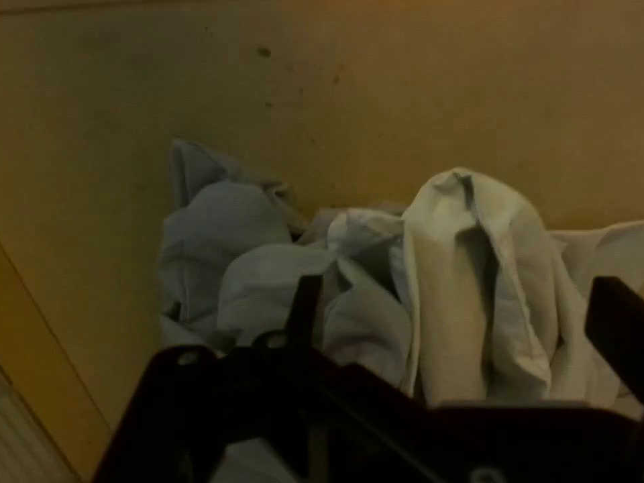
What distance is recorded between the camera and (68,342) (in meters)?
0.395

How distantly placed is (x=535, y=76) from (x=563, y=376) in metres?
0.200

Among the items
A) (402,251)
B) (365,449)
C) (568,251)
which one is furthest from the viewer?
(568,251)

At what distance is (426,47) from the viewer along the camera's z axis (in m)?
0.290

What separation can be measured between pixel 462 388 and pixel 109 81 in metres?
0.272

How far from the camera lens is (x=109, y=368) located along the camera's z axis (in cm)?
41.5

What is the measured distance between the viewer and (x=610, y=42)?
11.75 inches

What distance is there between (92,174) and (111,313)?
0.383ft

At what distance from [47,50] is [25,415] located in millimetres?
313

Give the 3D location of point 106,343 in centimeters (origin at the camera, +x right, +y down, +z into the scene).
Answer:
(-16.7, 8.0, 39.8)

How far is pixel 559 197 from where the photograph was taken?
36.3 centimetres

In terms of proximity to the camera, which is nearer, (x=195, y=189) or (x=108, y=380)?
(x=195, y=189)

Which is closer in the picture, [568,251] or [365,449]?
[365,449]

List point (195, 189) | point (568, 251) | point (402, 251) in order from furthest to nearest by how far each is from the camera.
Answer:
point (568, 251)
point (195, 189)
point (402, 251)

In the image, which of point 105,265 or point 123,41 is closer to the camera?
point 123,41

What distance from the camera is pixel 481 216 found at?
262 millimetres

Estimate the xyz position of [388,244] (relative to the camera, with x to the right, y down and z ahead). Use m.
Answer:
(0.036, 0.002, 0.263)

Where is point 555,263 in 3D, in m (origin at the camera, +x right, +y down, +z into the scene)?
(0.145, 0.014, 0.297)

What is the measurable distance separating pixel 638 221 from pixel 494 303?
18.6 cm

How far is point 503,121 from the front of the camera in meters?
0.322

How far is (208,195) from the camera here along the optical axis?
0.298 m

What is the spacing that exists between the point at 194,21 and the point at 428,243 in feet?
0.573

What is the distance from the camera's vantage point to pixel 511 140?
33.1 cm
